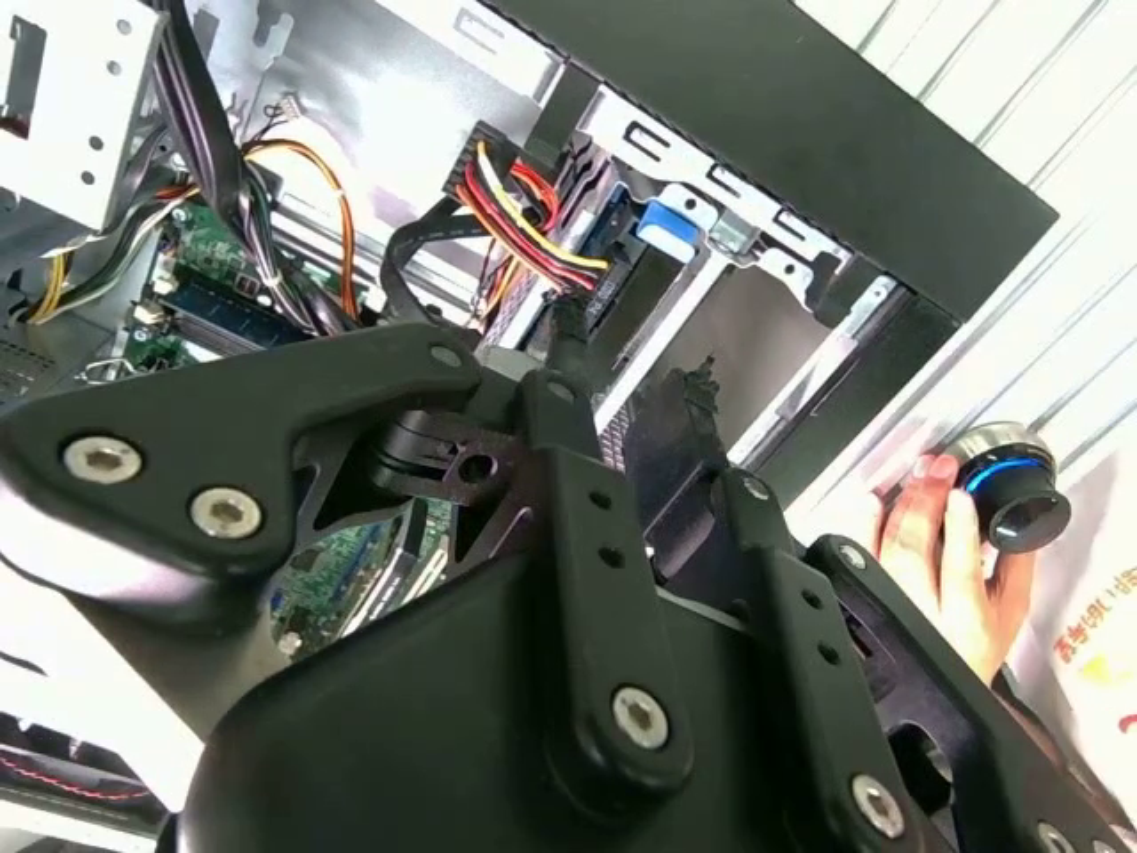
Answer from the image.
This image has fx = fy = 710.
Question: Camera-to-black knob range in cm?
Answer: 40.2 centimetres

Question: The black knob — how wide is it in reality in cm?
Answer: 4.8 centimetres

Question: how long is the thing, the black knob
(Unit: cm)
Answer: 7.6 centimetres

